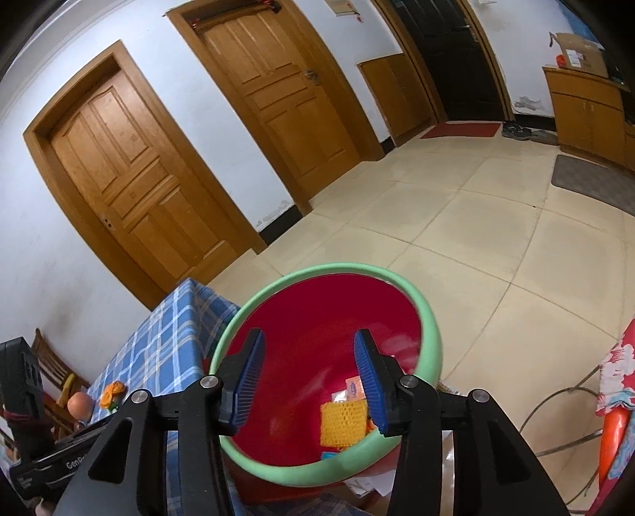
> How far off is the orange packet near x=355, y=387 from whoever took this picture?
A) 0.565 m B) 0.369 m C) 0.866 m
B
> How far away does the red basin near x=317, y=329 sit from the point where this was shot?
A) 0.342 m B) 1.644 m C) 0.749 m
A
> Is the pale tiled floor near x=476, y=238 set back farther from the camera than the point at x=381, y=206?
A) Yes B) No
B
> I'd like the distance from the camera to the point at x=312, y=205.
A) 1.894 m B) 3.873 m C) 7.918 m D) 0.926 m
A
